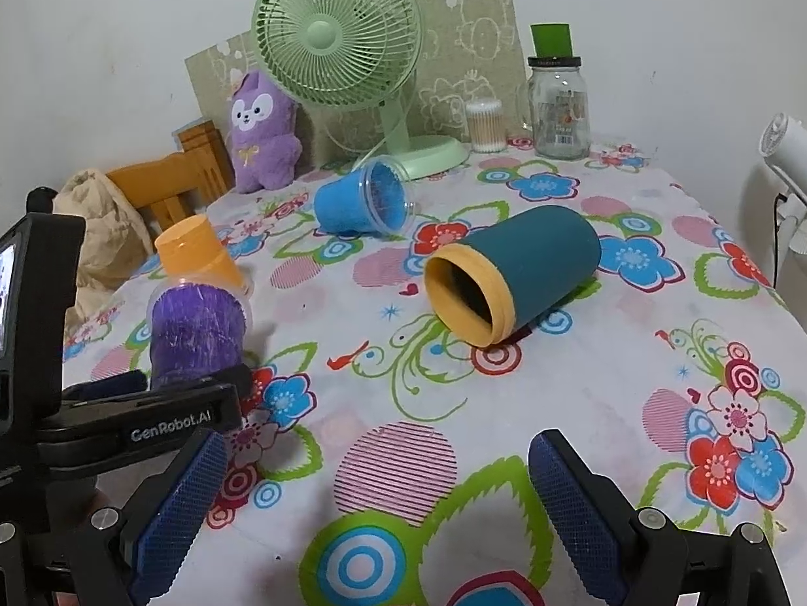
length the blue cup near (x=371, y=201) please 3.8 inches.
Tell me the distance between the camera and the green fan near (x=338, y=27). 14.0 inches.
Camera-to-blue cup near (x=371, y=201) range? 13.4 inches.
